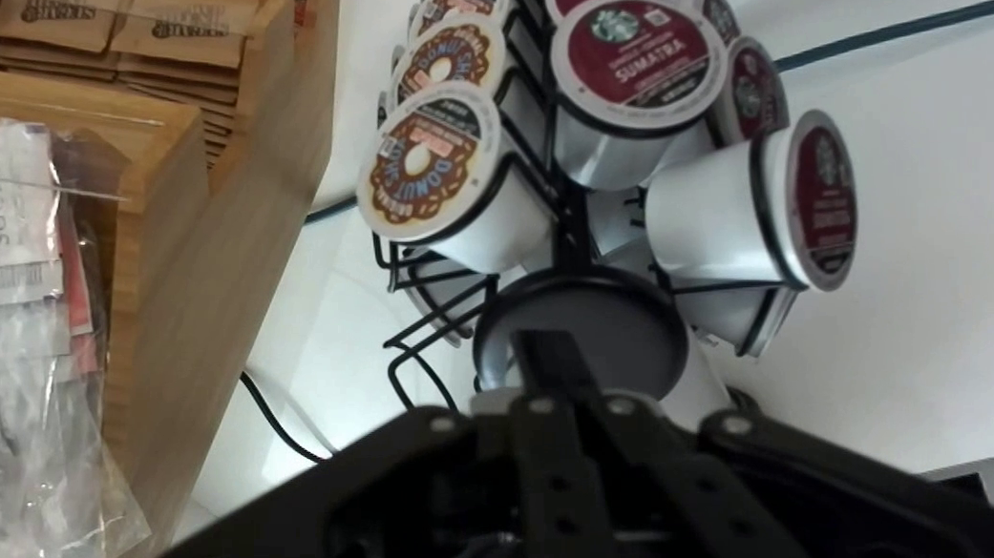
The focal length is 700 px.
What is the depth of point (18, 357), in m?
0.260
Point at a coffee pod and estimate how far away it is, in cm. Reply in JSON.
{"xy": [433, 203], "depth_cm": 19.7}
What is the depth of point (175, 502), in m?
0.320
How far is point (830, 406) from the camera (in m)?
0.683
